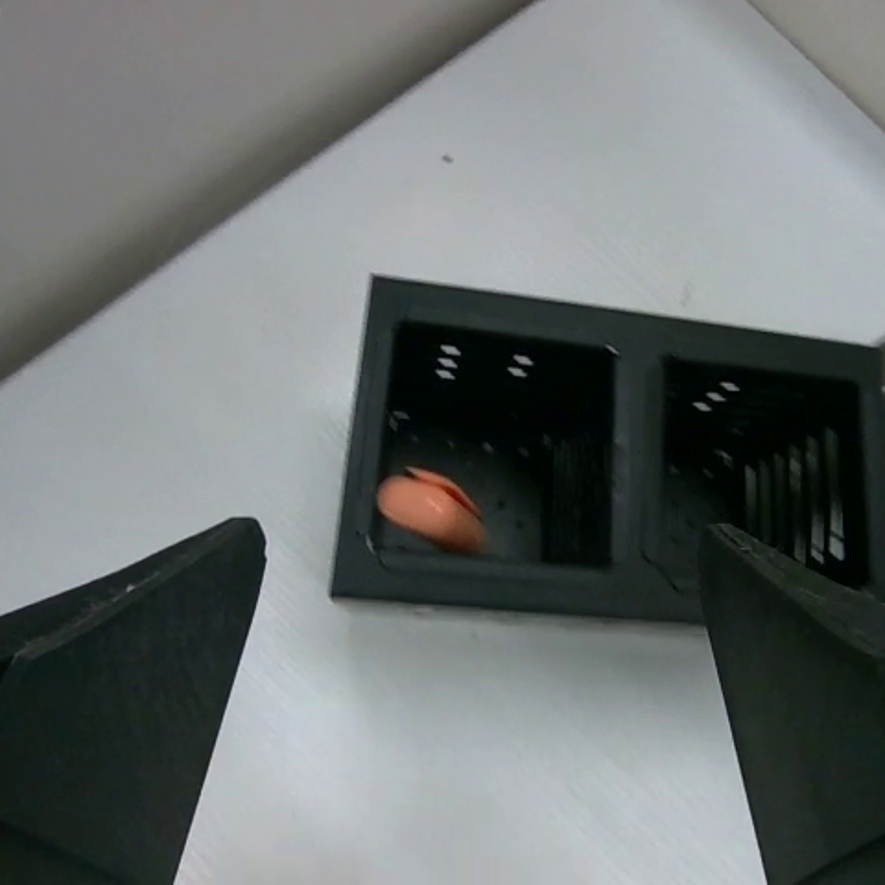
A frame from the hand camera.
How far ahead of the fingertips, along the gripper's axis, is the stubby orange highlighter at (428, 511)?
44mm
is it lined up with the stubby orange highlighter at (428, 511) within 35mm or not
no
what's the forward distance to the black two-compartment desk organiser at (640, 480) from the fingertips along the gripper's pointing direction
62mm
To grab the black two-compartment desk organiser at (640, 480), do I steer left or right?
right
